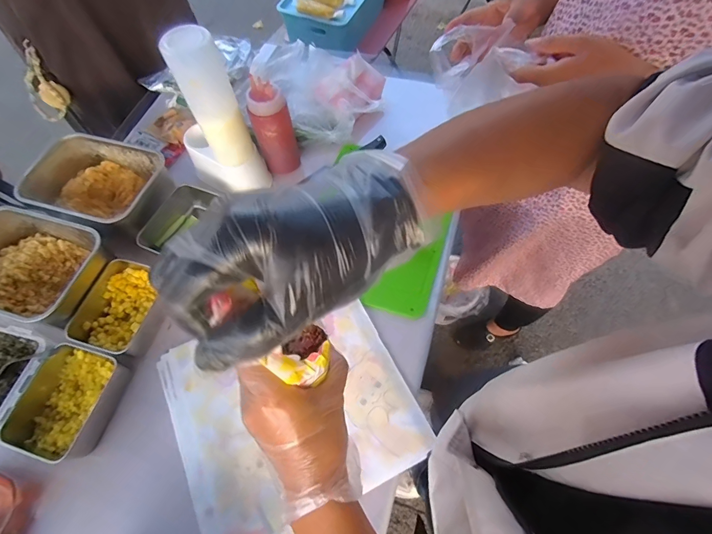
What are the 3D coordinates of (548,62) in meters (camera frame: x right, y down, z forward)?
(0.242, -0.258, 0.472)

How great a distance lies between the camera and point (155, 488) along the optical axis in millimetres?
502

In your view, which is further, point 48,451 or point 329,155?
point 329,155

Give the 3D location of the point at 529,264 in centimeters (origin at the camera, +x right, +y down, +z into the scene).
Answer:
(39.4, -0.5, 85.2)

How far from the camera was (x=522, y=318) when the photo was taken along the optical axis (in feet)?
4.177

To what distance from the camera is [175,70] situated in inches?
19.42

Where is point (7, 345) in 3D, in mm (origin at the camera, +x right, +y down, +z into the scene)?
(-516, 115, 554)

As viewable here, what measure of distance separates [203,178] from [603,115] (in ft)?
2.229

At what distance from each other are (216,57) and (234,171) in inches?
7.60

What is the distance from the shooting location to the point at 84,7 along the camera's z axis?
2.465 feet

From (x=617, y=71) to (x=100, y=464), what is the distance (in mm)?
819

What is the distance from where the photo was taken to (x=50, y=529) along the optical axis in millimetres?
452

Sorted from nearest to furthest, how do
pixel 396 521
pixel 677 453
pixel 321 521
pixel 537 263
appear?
pixel 677 453, pixel 321 521, pixel 537 263, pixel 396 521

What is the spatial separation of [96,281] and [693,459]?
0.701m

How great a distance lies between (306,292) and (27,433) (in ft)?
1.948

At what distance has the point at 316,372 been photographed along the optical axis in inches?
10.74

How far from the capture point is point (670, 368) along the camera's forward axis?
0.189 metres

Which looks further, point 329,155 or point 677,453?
point 329,155

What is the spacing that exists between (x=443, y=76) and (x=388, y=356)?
0.439 metres

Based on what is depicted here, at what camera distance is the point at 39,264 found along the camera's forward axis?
0.614 m

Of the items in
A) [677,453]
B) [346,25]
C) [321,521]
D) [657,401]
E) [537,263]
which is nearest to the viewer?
[677,453]

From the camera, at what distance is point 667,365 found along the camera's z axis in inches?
7.52

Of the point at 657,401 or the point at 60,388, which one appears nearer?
the point at 657,401
